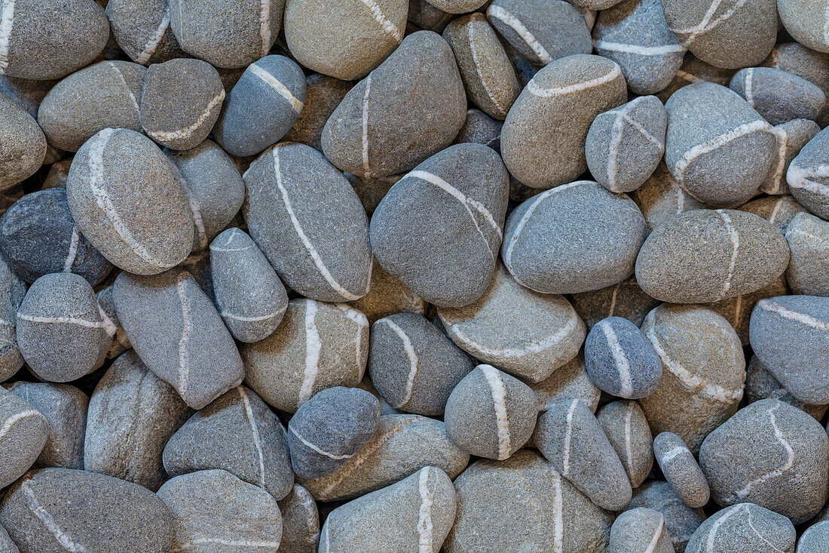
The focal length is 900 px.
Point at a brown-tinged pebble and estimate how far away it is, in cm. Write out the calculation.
Location: (517, 328)
Opposite edges: (438, 311), (582, 341)
Apparent span = sqrt((582 - 438)**2 + (341 - 311)**2) = 147 px
True span ~ 7.1 cm
Distance = focal length * true span / apparent span = 900 * 7.1 / 147 = 43.5 cm
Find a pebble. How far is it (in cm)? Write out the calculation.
Location: (448, 227)
Opposite edges: (417, 293), (477, 145)
Apparent span = sqrt((477 - 417)**2 + (293 - 145)**2) = 160 px
True span ~ 7.5 cm
Distance = focal length * true span / apparent span = 900 * 7.5 / 160 = 42.2 cm
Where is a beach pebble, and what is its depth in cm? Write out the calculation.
Location: (391, 457)
Opposite edges: (308, 491), (448, 437)
Apparent span = sqrt((448 - 308)**2 + (491 - 437)**2) = 150 px
True span ~ 7.2 cm
Distance = focal length * true span / apparent span = 900 * 7.2 / 150 = 43.2 cm
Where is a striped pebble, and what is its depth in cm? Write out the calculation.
Location: (490, 413)
Opposite edges: (444, 419), (536, 407)
Apparent span = sqrt((536 - 444)**2 + (419 - 407)**2) = 93 px
True span ~ 4.3 cm
Distance = focal length * true span / apparent span = 900 * 4.3 / 93 = 41.6 cm
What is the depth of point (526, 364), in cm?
42.8
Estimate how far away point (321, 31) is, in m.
0.417
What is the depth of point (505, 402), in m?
0.411
